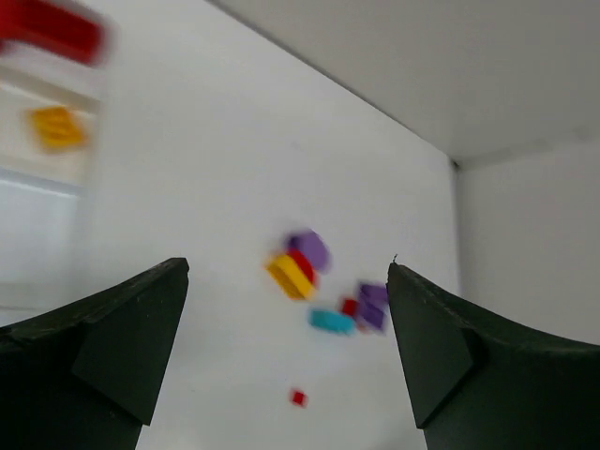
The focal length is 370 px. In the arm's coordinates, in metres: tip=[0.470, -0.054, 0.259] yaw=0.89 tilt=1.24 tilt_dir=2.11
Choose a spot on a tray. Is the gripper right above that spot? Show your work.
Tray: pixel (47, 187)
Where the gripper would land: (96, 287)
Gap right in the picture ≈ -0.048 m
Gap up in the picture ≈ 0.078 m
Picture right, in the arm's axes = (cos(yaw), sin(yaw)) = (cos(0.89), sin(0.89)) = (0.629, 0.777)
Picture up, in the arm's axes = (-sin(yaw), cos(yaw)) = (-0.777, 0.629)
Move = gap right × picture right + gap up × picture up = -0.048 × (0.629, 0.777) + 0.078 × (-0.777, 0.629) = (-0.091, 0.012) m
New position = tip + move = (0.470, -0.054) + (-0.091, 0.012) = (0.379, -0.042) m
Length of the move = √((-0.091)² + 0.012²) = 0.092 m
Lined up (within 0.02 m)? 0.092 ≥ 0.02, so no
